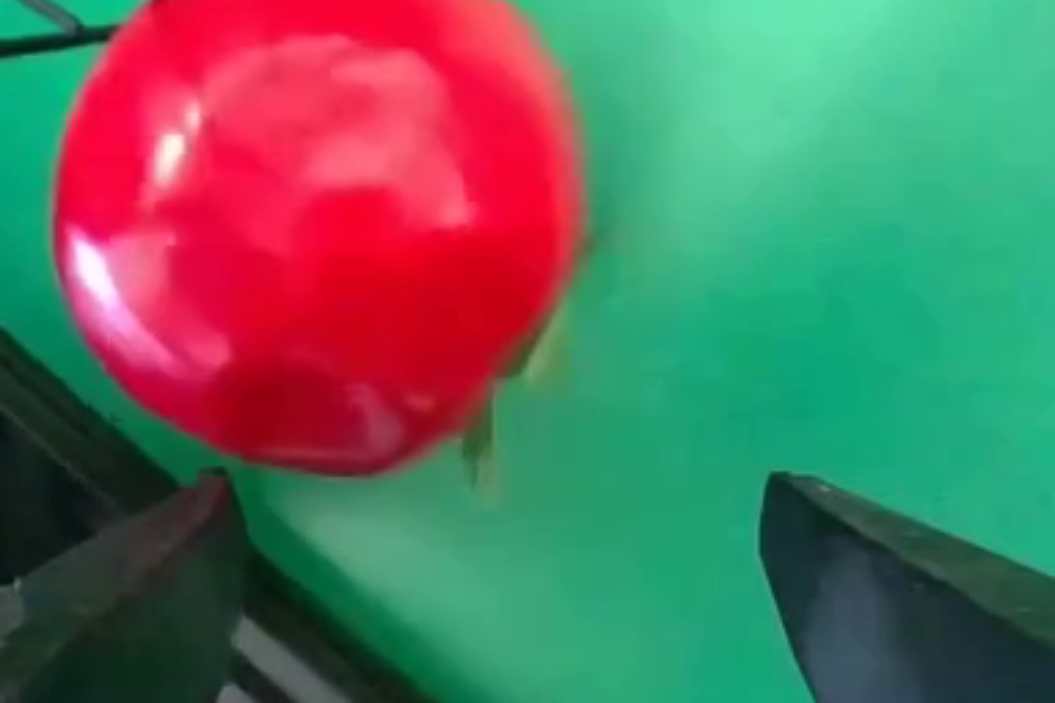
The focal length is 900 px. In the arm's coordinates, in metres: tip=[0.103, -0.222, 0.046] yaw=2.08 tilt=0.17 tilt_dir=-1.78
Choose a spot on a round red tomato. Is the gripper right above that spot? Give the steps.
Round red tomato: pixel (318, 199)
Spot straight below the gripper: (523, 376)
Gap right in the picture: about -0.023 m
Gap up in the picture: about 0.037 m
Picture right, in the arm's axes = (cos(yaw), sin(yaw)) = (cos(2.08), sin(2.08)) = (-0.487, 0.873)
Picture up, in the arm's axes = (-sin(yaw), cos(yaw)) = (-0.873, -0.487)
Move = gap right * picture right + gap up * picture up = -0.023 * (-0.487, 0.873) + 0.037 * (-0.873, -0.487) = (-0.021, -0.038) m
Goal = tip + move = (0.103, -0.222) + (-0.021, -0.038) = (0.082, -0.260) m
Length of the move = sqrt((-0.021)^2 + (-0.038)^2) = 0.043 m
Lined up (within 0.02 m)? 0.043 >= 0.02, so no
